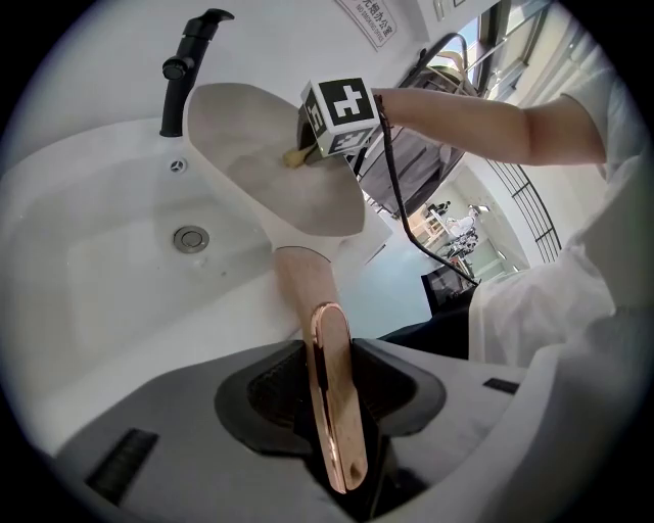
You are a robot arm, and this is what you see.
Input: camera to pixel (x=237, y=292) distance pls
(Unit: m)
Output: 0.198 metres
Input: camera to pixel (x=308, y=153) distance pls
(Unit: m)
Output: 0.266 metres
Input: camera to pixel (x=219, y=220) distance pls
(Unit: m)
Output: 0.258 metres
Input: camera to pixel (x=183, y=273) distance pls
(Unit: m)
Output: 0.181 metres
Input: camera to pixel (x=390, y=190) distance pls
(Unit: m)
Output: 0.695 metres
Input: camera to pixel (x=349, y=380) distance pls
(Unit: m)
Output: 0.083 metres
